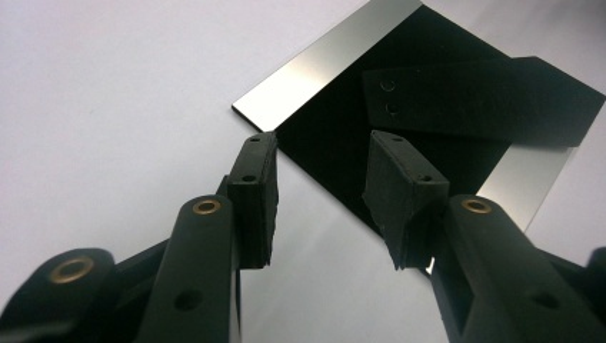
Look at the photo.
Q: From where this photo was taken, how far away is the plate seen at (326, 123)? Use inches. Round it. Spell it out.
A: Seven inches.
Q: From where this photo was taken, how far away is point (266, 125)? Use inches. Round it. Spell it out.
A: Seven inches.
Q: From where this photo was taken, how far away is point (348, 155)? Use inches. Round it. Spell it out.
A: Seven inches.
